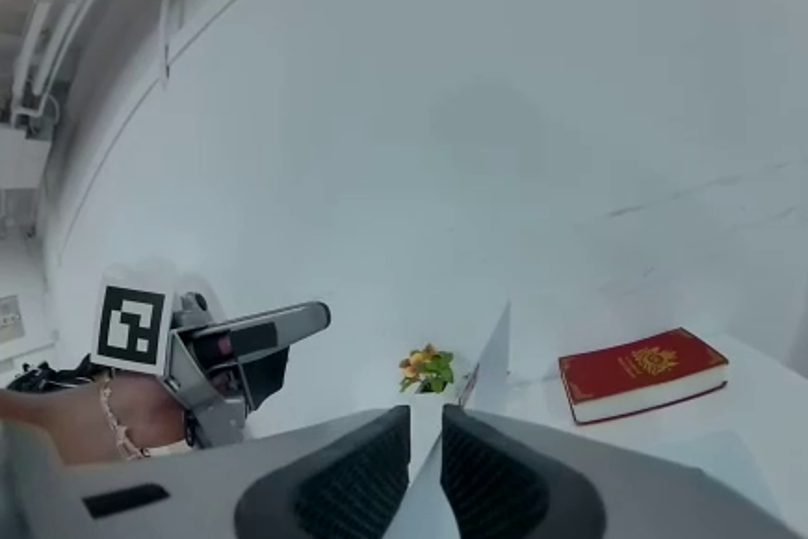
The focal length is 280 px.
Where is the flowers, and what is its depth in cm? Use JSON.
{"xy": [428, 368], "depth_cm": 53.9}
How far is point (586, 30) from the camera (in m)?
0.440
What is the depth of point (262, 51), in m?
0.615
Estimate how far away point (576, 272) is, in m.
0.518
